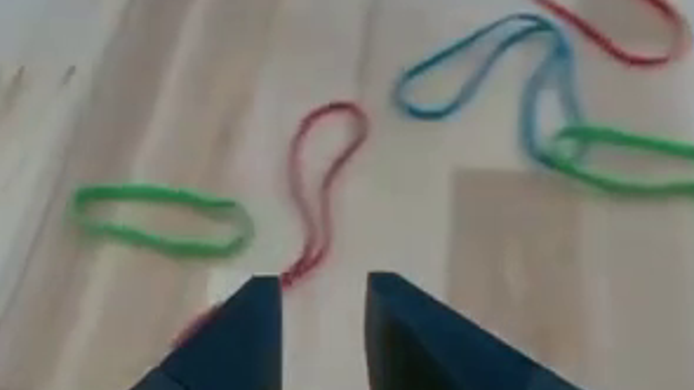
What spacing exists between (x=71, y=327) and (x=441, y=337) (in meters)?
0.222

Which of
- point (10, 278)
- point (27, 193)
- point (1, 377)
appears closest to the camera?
point (1, 377)

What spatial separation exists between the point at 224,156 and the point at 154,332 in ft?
0.272

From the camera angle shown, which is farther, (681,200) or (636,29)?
(636,29)

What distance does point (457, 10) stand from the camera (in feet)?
1.187

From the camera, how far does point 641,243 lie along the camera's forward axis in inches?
11.27

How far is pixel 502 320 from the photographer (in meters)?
0.271

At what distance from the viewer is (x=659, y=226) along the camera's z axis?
0.951ft

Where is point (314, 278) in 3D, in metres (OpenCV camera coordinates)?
(-0.013, 0.031, 0.283)

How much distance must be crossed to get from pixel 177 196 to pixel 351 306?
0.086 metres

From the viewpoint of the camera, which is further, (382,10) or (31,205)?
(382,10)

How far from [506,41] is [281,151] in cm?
11.5

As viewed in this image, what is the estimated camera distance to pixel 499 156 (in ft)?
1.022

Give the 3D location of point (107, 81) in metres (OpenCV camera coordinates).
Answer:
(-0.113, -0.054, 0.347)

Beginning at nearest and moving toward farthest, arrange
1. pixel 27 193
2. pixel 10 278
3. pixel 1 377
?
pixel 1 377 → pixel 10 278 → pixel 27 193

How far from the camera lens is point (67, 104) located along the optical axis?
1.118 feet

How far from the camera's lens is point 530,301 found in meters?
0.275

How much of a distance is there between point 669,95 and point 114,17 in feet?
0.847

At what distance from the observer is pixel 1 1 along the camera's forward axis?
1.270 ft

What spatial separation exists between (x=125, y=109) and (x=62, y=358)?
120 millimetres

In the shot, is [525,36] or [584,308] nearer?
[584,308]

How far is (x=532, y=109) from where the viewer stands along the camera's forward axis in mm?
325

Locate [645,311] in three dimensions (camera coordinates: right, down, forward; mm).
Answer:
(100, 39, 271)
